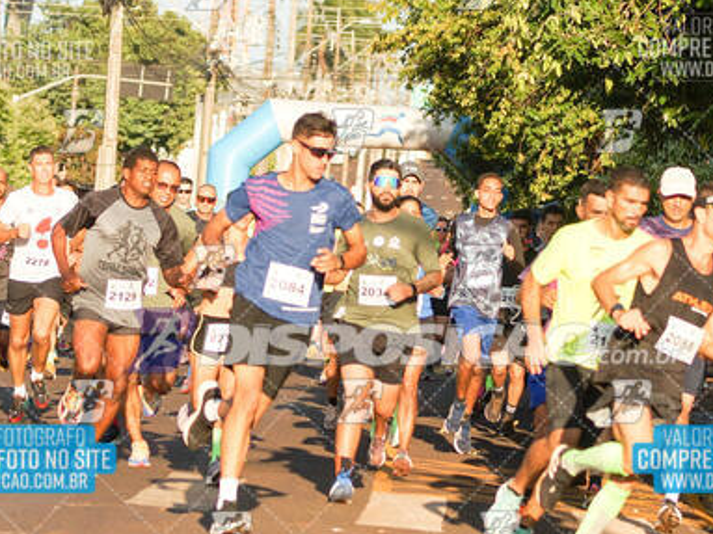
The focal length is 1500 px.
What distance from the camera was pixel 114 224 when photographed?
9729 millimetres

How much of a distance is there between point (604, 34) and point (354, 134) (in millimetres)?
20547

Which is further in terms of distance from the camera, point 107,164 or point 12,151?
point 12,151

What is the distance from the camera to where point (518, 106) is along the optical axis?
1221 inches

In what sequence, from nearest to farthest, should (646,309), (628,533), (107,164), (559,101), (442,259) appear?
(646,309) < (628,533) < (442,259) < (559,101) < (107,164)

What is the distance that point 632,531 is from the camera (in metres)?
8.92

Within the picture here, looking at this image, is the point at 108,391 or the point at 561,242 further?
the point at 108,391

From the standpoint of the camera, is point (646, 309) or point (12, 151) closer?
point (646, 309)

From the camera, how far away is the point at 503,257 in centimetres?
1267

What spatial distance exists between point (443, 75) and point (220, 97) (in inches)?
630

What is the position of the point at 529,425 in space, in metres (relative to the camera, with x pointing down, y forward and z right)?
(1.62, 15.32, 1.77)

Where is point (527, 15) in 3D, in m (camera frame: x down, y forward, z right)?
(-2.45, 14.67, 1.67)

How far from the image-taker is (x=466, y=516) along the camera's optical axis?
897 cm

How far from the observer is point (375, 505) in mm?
9215

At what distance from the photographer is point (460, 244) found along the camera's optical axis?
504 inches

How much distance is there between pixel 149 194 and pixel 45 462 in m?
1.84

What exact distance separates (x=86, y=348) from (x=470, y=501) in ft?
8.70

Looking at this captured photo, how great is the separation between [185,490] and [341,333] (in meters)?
1.67

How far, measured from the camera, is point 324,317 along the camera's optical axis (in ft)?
60.2

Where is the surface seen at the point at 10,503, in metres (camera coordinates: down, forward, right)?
(1.31, 8.36, -1.93)

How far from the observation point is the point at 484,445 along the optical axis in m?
13.3

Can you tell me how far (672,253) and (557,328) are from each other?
2.77ft

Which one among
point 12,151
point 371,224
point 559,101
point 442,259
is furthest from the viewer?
point 12,151
